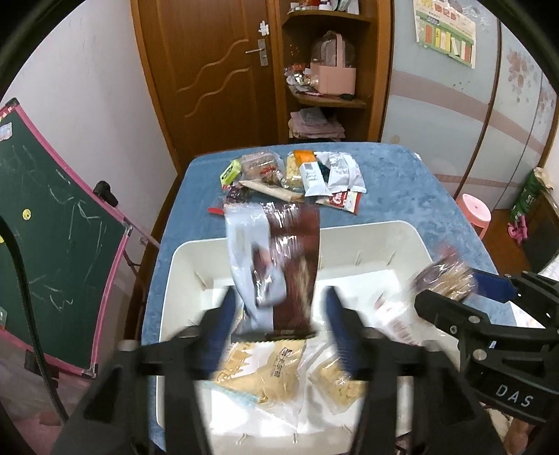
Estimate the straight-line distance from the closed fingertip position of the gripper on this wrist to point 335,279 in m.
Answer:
0.192

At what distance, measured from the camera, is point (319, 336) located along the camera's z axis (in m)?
0.251

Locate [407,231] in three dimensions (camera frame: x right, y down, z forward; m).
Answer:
(0.174, -0.008, 0.250)

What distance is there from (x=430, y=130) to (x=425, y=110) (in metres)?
0.123

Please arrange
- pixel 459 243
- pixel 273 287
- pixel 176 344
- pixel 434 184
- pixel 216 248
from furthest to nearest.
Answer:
1. pixel 434 184
2. pixel 459 243
3. pixel 216 248
4. pixel 273 287
5. pixel 176 344

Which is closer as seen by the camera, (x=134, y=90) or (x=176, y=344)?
(x=176, y=344)

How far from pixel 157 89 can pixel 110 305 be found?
134.9 centimetres

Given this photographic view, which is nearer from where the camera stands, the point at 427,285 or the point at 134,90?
the point at 427,285

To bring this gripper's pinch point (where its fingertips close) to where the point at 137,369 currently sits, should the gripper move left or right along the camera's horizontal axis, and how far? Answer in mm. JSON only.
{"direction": "left", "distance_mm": 49}

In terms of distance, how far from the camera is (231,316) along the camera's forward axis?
94mm

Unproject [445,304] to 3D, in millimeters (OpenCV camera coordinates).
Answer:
(93, 37, 87)

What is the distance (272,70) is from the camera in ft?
3.429

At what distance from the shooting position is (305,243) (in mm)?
113

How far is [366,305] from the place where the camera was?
272mm

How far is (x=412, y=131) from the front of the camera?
2.525ft

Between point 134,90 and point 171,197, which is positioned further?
point 171,197

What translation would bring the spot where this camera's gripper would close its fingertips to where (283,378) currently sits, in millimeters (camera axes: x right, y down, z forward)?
(6, 115, 62)

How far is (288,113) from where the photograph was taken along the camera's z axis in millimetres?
1275

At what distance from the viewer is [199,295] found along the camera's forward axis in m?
0.292

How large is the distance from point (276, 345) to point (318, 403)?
0.097m

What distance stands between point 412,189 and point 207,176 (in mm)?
490

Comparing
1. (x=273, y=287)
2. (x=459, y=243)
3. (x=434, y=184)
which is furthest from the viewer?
(x=434, y=184)

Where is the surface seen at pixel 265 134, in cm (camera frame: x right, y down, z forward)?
(-9.0, -73.7, 142.3)

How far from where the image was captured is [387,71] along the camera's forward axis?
0.557 meters

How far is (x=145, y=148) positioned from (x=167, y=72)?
542 mm

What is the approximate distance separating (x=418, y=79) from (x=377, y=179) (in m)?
0.642

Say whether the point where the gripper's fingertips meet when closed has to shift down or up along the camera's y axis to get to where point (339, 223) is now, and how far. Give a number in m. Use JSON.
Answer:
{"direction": "up", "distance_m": 0.059}
